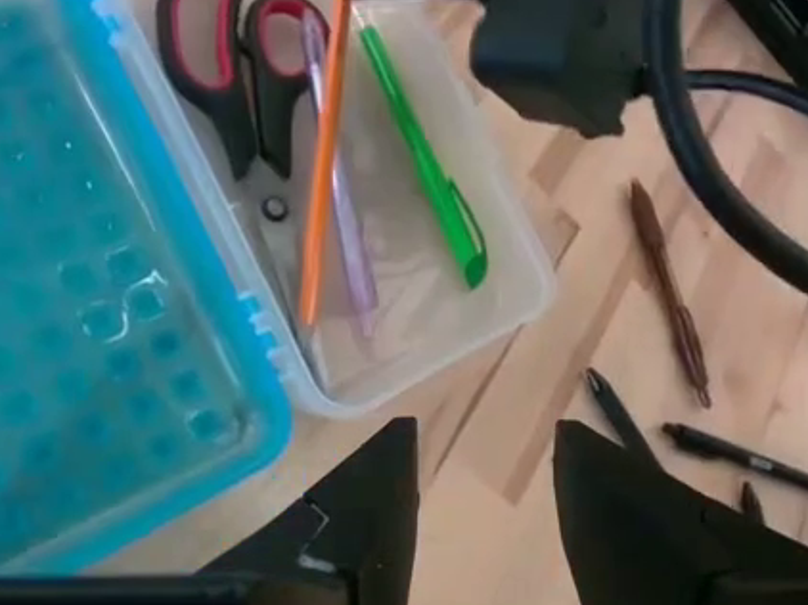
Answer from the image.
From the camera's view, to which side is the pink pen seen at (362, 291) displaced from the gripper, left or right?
Left
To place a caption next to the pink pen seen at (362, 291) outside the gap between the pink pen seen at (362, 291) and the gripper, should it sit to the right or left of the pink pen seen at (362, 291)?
Left
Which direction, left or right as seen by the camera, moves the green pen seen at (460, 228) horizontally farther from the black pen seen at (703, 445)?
Left
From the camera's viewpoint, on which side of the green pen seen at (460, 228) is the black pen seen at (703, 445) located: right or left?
Right
